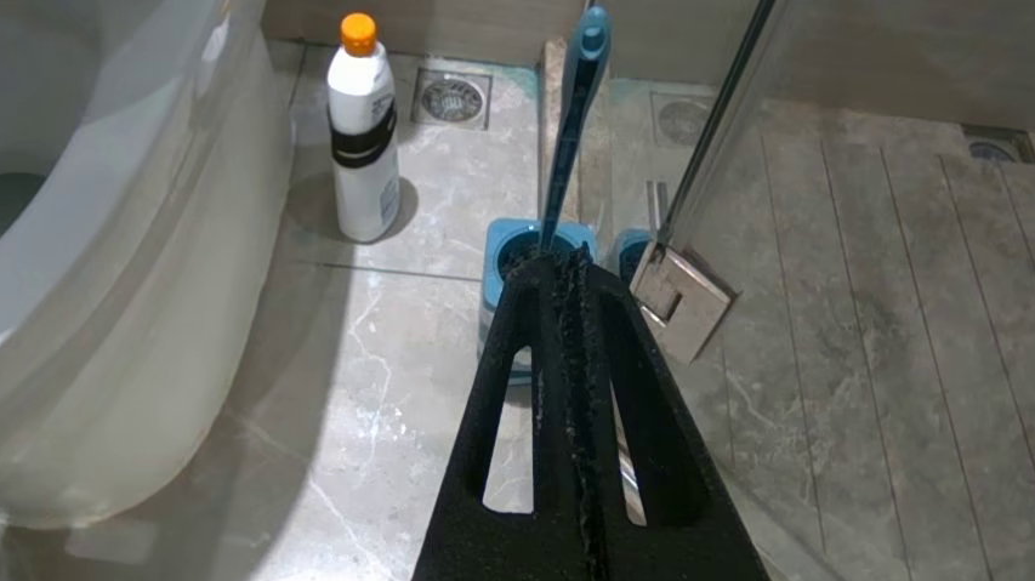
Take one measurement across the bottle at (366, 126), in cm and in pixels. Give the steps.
Real size: about 6.8 cm
Endpoints: (329, 128), (396, 125)
Size in pixels = sqrt((396 - 329)^2 + (128 - 125)^2) = 67 px
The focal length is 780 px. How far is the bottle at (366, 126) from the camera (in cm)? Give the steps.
Depth = focal length * real size / size in pixels = 780 * 6.8 / 67 = 79.2 cm
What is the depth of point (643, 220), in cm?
58.0
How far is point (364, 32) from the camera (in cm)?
71.1
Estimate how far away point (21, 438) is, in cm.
46.7
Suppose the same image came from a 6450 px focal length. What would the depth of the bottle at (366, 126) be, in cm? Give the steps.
Depth = focal length * real size / size in pixels = 6450 * 6.8 / 67 = 654.6 cm
